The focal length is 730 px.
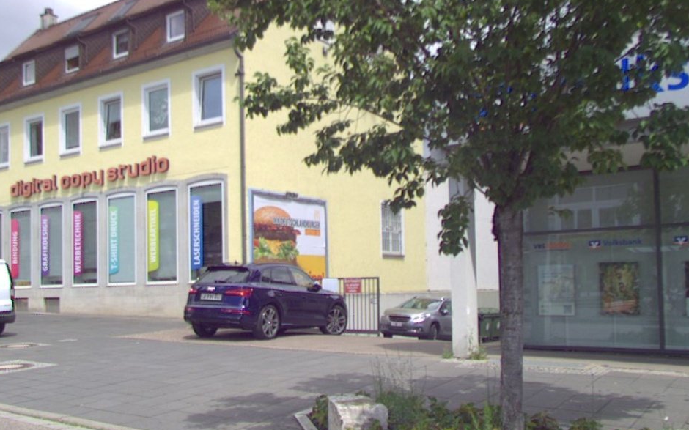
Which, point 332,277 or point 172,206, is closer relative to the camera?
point 172,206

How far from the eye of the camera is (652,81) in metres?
5.61

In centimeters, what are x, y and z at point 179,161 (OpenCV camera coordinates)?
(-481, -151, 2103)

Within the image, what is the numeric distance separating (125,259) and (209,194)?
3.84m

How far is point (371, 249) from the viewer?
25200 millimetres

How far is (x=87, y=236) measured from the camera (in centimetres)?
2311

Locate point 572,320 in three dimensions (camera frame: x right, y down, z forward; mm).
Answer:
(3809, 1738, 12689)

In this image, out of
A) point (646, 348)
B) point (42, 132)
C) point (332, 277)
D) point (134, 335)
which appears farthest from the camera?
point (42, 132)

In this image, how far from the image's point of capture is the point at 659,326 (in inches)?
473

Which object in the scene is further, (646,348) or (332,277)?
(332,277)

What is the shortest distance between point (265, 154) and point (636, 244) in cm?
1097

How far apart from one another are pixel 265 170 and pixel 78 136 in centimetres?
762

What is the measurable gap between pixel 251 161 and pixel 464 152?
547 inches

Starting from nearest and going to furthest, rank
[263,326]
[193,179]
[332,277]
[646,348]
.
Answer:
[646,348] < [263,326] < [193,179] < [332,277]

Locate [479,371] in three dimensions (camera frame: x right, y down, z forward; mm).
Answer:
(1803, 2067, 10061)

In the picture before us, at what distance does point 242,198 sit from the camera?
64.3 ft

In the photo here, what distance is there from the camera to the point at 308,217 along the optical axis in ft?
72.2

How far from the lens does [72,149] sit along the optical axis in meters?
23.8

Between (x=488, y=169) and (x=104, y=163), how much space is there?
18679mm

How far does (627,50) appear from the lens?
5.22 m

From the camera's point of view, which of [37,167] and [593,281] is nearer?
[593,281]

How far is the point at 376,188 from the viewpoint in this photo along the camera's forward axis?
25.8 m

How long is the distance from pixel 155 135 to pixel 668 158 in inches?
720
